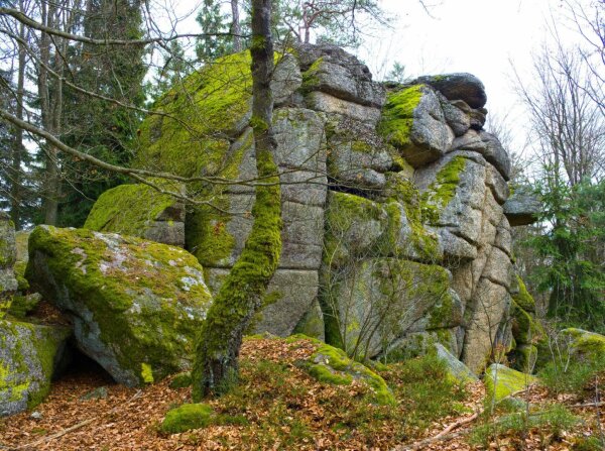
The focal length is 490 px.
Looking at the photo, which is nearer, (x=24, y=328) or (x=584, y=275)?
(x=24, y=328)

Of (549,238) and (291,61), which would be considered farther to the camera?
(549,238)

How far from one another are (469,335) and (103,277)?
483 inches

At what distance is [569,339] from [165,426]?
762 cm

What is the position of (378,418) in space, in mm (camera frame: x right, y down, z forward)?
(906, 2292, 5844)

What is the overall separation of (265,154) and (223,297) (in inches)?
84.4

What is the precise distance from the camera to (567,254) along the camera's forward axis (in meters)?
17.2

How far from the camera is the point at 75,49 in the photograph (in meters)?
13.8

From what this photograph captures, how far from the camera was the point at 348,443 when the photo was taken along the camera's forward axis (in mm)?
5324

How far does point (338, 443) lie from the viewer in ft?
17.4

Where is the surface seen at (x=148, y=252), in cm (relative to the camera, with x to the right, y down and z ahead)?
(-294, 52, 939)

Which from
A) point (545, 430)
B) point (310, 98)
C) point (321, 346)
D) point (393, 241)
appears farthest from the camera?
point (310, 98)

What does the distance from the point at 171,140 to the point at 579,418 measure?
12378mm

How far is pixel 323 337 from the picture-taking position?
41.2 feet

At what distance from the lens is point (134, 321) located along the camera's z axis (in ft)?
25.5

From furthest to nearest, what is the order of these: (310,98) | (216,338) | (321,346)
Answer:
(310,98) → (321,346) → (216,338)

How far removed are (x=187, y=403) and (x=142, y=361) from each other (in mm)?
1501

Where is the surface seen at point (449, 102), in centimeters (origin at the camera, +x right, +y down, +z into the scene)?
(561, -471, 1878)

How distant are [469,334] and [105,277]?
12.2m

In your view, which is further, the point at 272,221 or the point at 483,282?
the point at 483,282

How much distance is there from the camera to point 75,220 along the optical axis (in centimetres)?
1750

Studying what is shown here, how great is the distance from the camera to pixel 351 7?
8070 mm

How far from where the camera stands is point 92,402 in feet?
24.5
